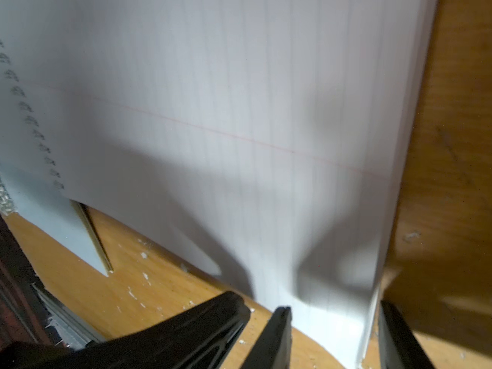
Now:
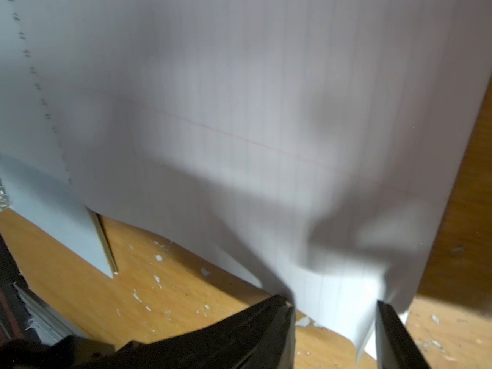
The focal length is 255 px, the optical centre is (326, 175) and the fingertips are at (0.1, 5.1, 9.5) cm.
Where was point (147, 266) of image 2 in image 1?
[135, 263]
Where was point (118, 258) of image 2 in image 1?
[111, 256]
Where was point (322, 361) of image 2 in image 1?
[299, 356]
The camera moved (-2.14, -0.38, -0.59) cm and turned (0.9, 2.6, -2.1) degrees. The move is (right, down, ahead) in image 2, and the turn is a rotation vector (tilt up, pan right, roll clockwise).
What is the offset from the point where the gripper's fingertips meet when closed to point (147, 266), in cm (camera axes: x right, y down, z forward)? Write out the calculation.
In image 1: (135, 263)
Lens distortion: small
Without the rotation = (135, 263) rotated by (-0.9, -2.6, 2.1) degrees = (112, 263)
Shift in x = 112 - 147 = -35 px
Pixels from centre = 112 - 326 = -214 px
Depth = (focal length * move right - pixels from centre * move ahead) / shift = (255 * (-2.14) - (-214) * (-0.59)) / (-35) = (-545.7 - 126.26) / (-35) = -671.96 / (-35) = 19.2 cm
Right of the camera ~ -13.5 cm
Down from the camera ~ 6.4 cm
From the fingertips = (right, down, depth) - fingertips = (-13.5, 6.4, 19.2) - (0.1, 5.1, 9.5) = (-13.6, 1.3, 9.7) cm
Between the fingers? no
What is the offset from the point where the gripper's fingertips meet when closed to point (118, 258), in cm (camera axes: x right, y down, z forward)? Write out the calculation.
In image 1: (111, 256)
Lens distortion: small
Without the rotation = (111, 256) rotated by (-0.9, -2.6, 2.1) degrees = (86, 255)
Shift in x = 86 - 118 = -32 px
Pixels from centre = 86 - 326 = -240 px
Depth = (focal length * move right - pixels from centre * move ahead) / shift = (255 * (-2.14) - (-240) * (-0.59)) / (-32) = (-545.7 - 141.6) / (-32) = -687.3 / (-32) = 21.5 cm
Right of the camera ~ -17.6 cm
Down from the camera ~ 6.5 cm
From the fingertips = (right, down, depth) - fingertips = (-17.6, 6.5, 21.5) - (0.1, 5.1, 9.5) = (-17.7, 1.4, 12.0) cm
Between the fingers? no
